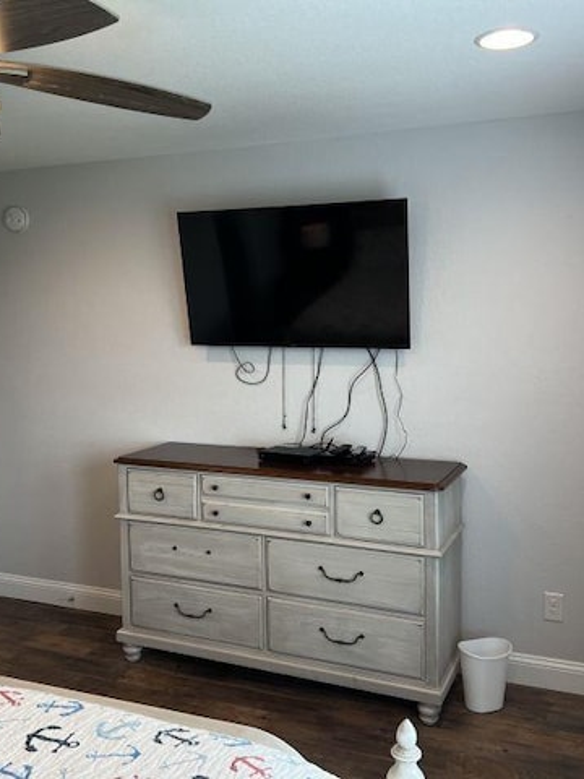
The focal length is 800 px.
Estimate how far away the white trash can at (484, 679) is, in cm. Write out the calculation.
Endpoints: (485, 636), (484, 713)
Actual span: about 30.8 cm
Apparent span = sqrt((485 - 484)^2 + (713 - 636)^2) = 77 px
Depth = focal length * actual span / apparent span = 800 * 30.8 / 77 = 320.0 cm
